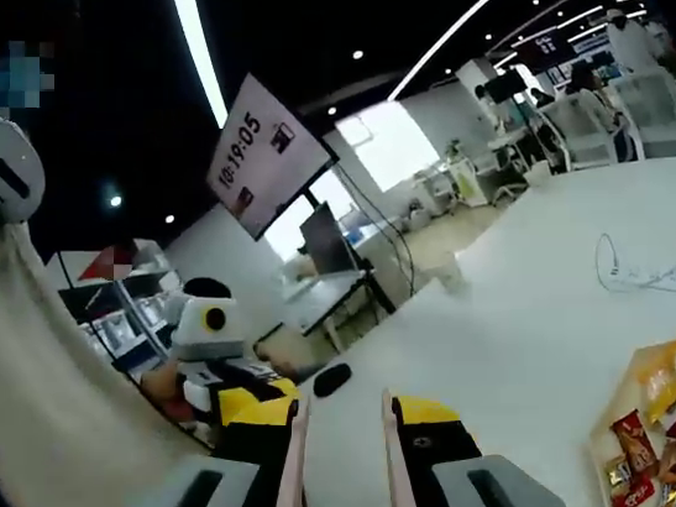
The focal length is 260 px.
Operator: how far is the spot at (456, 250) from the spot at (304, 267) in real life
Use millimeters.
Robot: 1692
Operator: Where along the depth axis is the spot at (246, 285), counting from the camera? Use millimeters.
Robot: 4369
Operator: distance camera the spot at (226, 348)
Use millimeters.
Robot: 239
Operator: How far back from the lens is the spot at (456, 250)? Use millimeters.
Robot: 2727
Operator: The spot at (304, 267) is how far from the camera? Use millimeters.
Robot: 2755
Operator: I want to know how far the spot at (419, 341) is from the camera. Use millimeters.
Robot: 499
